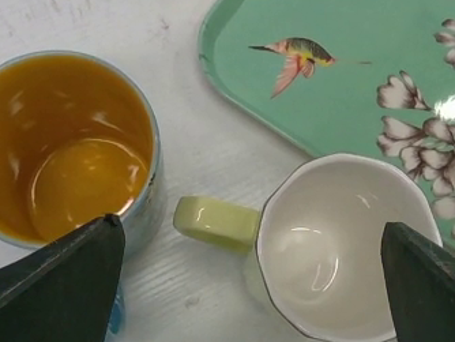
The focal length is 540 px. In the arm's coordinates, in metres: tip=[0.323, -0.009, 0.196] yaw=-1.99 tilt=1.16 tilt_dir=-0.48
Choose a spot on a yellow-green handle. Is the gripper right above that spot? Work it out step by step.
Yellow-green handle: pixel (210, 220)
Where the gripper would land: (215, 279)
Error right in the picture ≈ -0.008 m
Error up in the picture ≈ 0.020 m
Picture right, in the arm's axes = (cos(yaw), sin(yaw)) = (cos(-1.99), sin(-1.99)) = (-0.407, -0.913)
Picture up, in the arm's axes = (-sin(yaw), cos(yaw)) = (0.913, -0.407)
Move = error right × picture right + error up × picture up = -0.008 × (-0.407, -0.913) + 0.020 × (0.913, -0.407) = (0.022, -0.001) m
Target = tip + move = (0.323, -0.009) + (0.022, -0.001) = (0.345, -0.010) m
Length of the move = √(0.022² + (-0.001)²) = 0.022 m
Lined up (within 0.02 m)? 0.022 ≥ 0.02, so no
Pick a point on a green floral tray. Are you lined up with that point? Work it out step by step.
Green floral tray: pixel (416, 18)
Where the gripper would land: (215, 279)
Error right in the picture ≈ 0.137 m
Error up in the picture ≈ 0.190 m
Picture right, in the arm's axes = (cos(yaw), sin(yaw)) = (cos(-1.99), sin(-1.99)) = (-0.407, -0.913)
Picture up, in the arm's axes = (-sin(yaw), cos(yaw)) = (0.913, -0.407)
Move = error right × picture right + error up × picture up = 0.137 × (-0.407, -0.913) + 0.190 × (0.913, -0.407) = (0.118, -0.202) m
Target = tip + move = (0.323, -0.009) + (0.118, -0.202) = (0.441, -0.211) m
Length of the move = √(0.118² + (-0.202)²) = 0.234 m
Lined up (within 0.02 m)? 0.234 ≥ 0.02, so no
